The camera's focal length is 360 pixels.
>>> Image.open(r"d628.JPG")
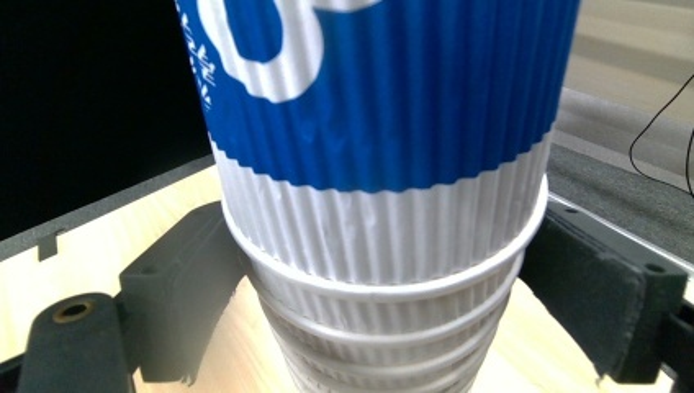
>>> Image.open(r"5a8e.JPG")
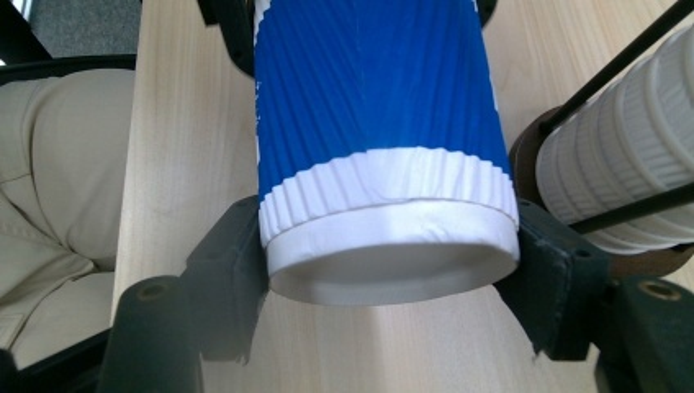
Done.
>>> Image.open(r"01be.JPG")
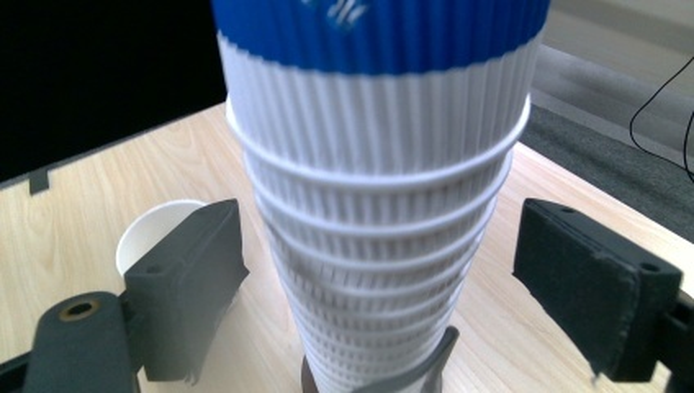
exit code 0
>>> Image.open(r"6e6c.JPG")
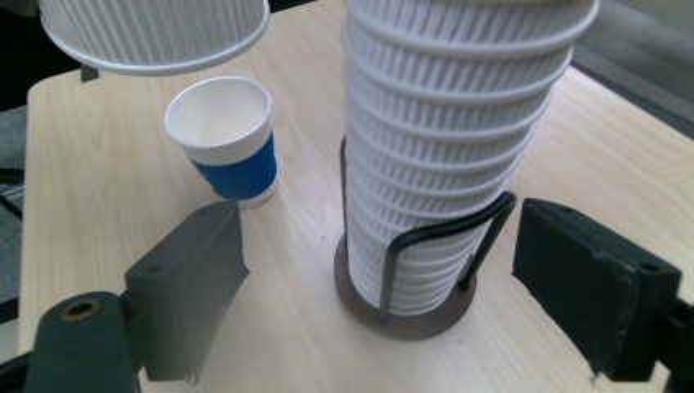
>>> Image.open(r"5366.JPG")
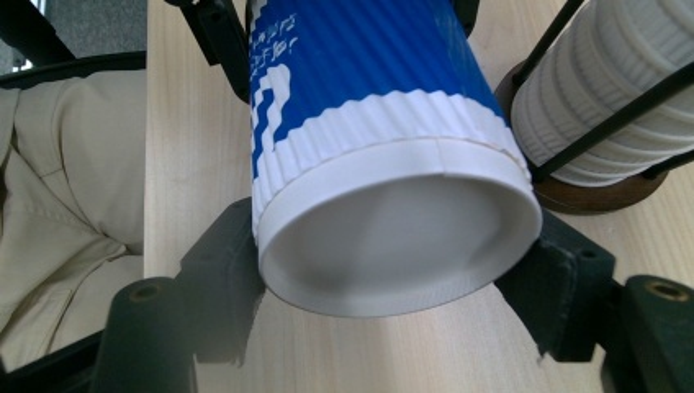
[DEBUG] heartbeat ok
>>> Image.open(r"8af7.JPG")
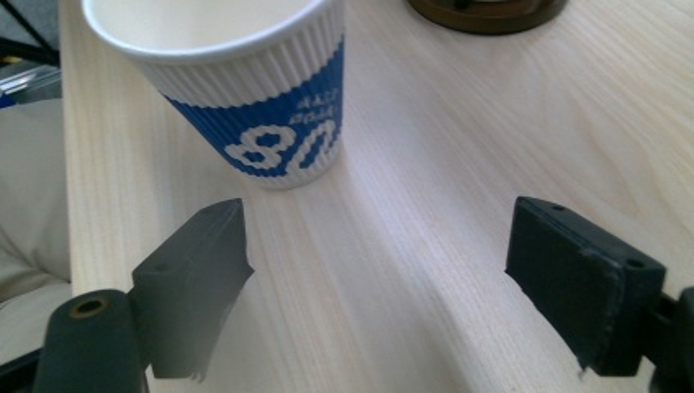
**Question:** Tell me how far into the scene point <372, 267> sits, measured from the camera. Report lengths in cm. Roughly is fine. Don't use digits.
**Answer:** sixteen centimetres

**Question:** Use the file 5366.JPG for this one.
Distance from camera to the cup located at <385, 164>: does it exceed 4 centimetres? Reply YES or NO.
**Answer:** YES

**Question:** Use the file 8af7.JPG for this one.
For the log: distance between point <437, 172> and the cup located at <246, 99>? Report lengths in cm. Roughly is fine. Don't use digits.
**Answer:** ten centimetres

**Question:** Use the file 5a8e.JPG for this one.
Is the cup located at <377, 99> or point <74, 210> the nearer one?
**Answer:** the cup located at <377, 99>

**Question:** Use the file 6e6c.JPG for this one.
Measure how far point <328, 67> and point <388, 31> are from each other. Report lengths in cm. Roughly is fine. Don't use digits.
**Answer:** thirty-six centimetres

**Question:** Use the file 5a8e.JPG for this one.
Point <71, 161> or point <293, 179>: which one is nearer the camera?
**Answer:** point <293, 179>

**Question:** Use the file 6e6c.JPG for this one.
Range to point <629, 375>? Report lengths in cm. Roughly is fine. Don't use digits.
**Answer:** seven centimetres

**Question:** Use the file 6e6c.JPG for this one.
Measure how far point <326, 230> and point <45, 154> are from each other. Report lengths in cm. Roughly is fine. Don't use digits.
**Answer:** thirty-two centimetres

